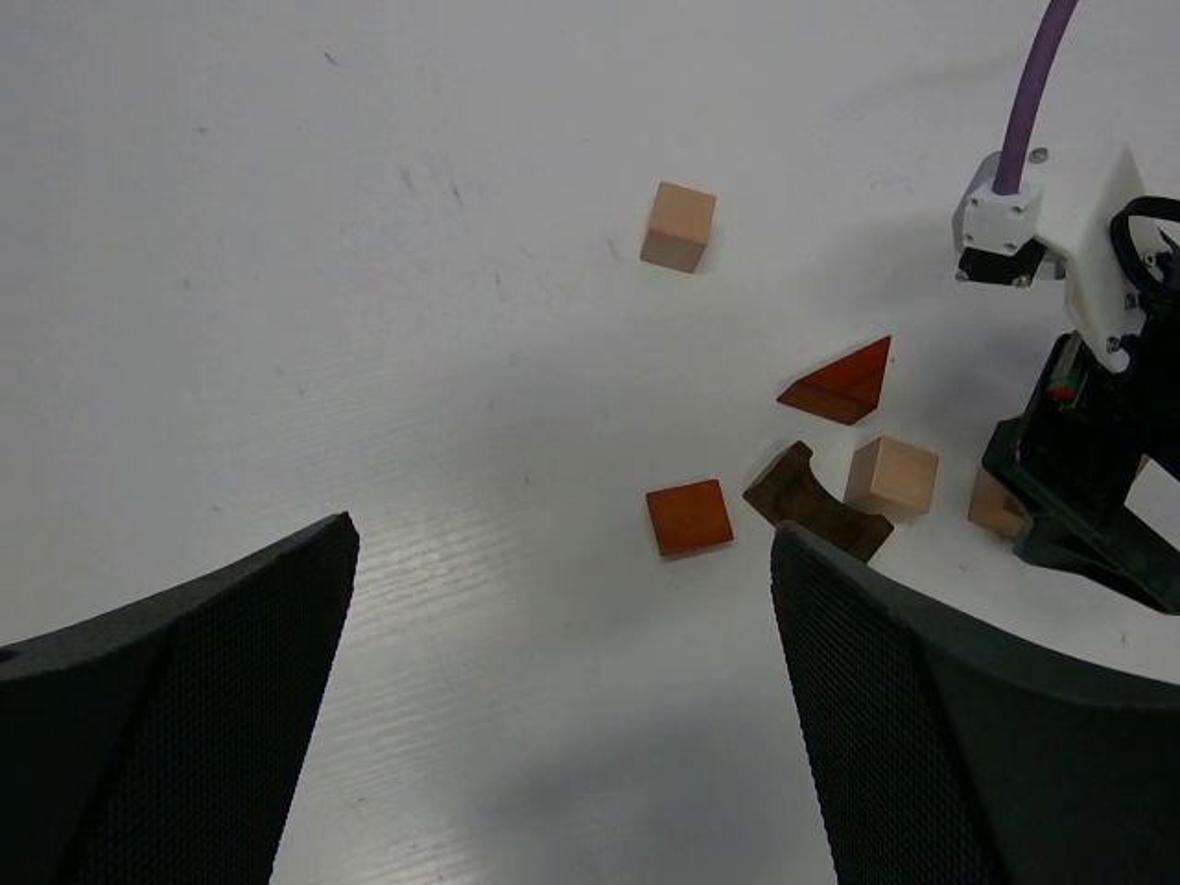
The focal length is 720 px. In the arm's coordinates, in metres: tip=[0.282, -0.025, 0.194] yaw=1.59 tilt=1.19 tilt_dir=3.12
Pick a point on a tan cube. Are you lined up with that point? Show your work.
Tan cube: at (893, 474)
Where the gripper would land if lowered vertically: (533, 610)
Offset right in the picture ≈ 0.165 m
Offset up in the picture ≈ 0.064 m
Picture right, in the arm's axes = (cos(yaw), sin(yaw)) = (cos(1.59), sin(1.59)) = (-0.019, 1.000)
Picture up, in the arm's axes = (-sin(yaw), cos(yaw)) = (-1.000, -0.019)
Move = offset right × picture right + offset up × picture up = 0.165 × (-0.019, 1.000) + 0.064 × (-1.000, -0.019) = (-0.067, 0.164) m
New position = tip + move = (0.282, -0.025) + (-0.067, 0.164) = (0.215, 0.139) m
Length of the move = √((-0.067)² + 0.164²) = 0.177 m
Lined up (within 0.02 m)? 0.177 ≥ 0.02, so no
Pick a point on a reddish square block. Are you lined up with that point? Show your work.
Reddish square block: at (690, 517)
Where the gripper would land if lowered vertically: (533, 610)
Offset right in the picture ≈ 0.070 m
Offset up in the picture ≈ 0.043 m
Picture right, in the arm's axes = (cos(yaw), sin(yaw)) = (cos(1.59), sin(1.59)) = (-0.019, 1.000)
Picture up, in the arm's axes = (-sin(yaw), cos(yaw)) = (-1.000, -0.019)
Move = offset right × picture right + offset up × picture up = 0.070 × (-0.019, 1.000) + 0.043 × (-1.000, -0.019) = (-0.044, 0.069) m
New position = tip + move = (0.282, -0.025) + (-0.044, 0.069) = (0.238, 0.044) m
Length of the move = √((-0.044)² + 0.069²) = 0.082 m
Lined up (within 0.02 m)? 0.082 ≥ 0.02, so no
